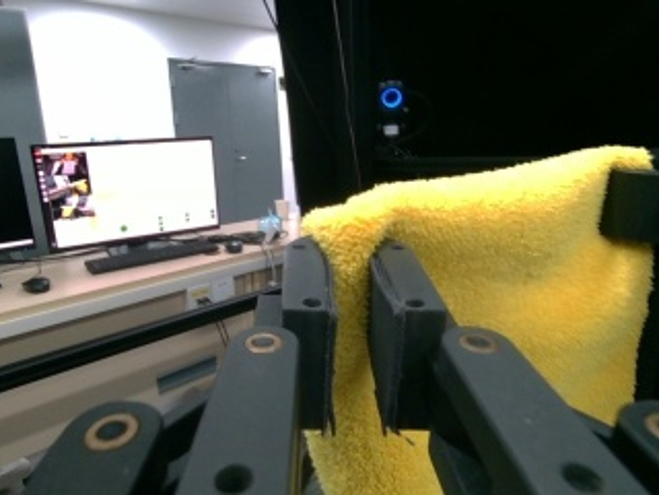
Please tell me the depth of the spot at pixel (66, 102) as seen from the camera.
Somewhere near 3.67 meters.
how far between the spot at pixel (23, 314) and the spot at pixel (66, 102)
About 3.33 meters apart.
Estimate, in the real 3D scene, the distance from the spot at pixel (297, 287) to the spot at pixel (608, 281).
0.13 meters
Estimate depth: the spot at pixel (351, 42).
Estimated at 1.22 meters.
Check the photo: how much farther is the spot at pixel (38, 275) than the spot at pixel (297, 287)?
1.24 meters.
